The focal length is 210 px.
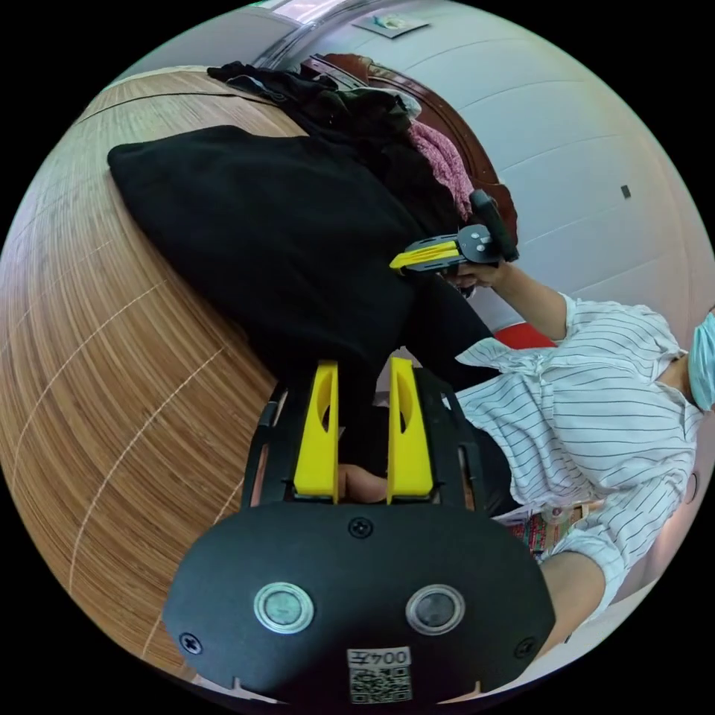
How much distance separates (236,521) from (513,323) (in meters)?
2.147

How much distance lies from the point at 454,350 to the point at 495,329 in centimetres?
147.6

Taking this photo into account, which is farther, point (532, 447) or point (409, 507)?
point (532, 447)

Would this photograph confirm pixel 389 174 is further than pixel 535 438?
Yes

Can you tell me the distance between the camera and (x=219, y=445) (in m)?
0.114

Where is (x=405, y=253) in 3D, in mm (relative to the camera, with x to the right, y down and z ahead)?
(83, -210, 365)

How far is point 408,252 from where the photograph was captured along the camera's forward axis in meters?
0.363

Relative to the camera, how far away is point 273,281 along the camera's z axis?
148 mm

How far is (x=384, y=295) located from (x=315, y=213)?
146mm

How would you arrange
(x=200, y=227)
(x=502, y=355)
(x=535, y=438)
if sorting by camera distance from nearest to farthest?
(x=200, y=227), (x=535, y=438), (x=502, y=355)

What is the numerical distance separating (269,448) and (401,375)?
70 millimetres

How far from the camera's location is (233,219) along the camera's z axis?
0.421 feet

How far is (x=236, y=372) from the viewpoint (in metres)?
0.138

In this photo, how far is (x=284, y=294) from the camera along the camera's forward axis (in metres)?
0.154

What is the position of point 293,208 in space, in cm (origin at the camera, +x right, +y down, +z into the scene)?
(-7.6, -17.3, 19.1)

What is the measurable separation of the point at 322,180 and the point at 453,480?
402 mm

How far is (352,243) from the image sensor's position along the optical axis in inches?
10.32

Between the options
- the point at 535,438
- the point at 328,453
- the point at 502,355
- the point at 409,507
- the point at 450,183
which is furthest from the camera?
the point at 450,183

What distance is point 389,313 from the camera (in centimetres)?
28.7

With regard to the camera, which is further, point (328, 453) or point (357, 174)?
point (357, 174)

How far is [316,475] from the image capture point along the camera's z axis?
6.4 centimetres

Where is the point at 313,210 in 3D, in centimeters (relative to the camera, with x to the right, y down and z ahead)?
(-6.0, -19.2, 21.9)

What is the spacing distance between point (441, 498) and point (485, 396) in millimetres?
461
